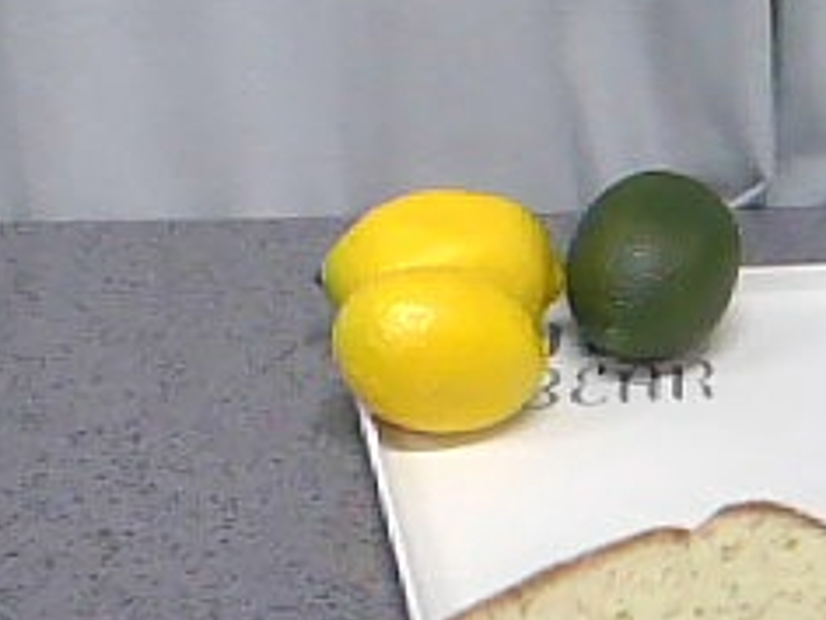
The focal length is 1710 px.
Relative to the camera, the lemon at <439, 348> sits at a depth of 57.9 cm.
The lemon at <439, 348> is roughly 7.4 cm across.
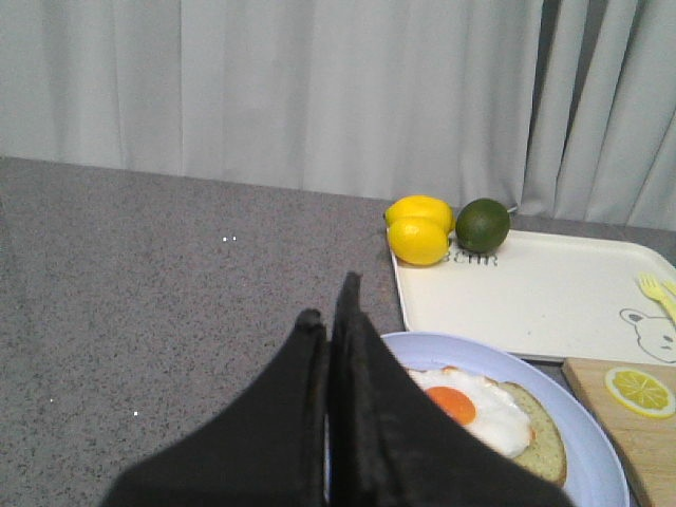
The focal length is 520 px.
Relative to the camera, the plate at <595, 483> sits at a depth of 37.0 cm.
